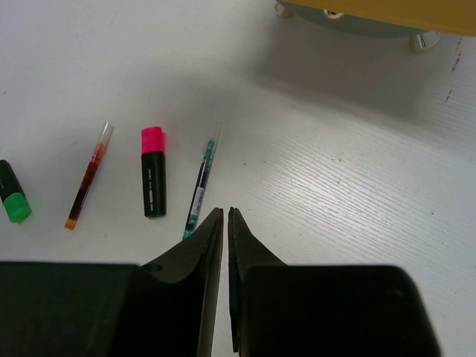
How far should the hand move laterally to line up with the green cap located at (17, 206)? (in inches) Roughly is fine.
left: 11 inches
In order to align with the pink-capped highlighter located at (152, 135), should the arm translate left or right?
left
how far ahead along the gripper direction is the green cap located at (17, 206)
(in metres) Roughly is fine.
about 0.13 metres
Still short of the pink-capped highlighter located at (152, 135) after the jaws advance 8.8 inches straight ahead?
no
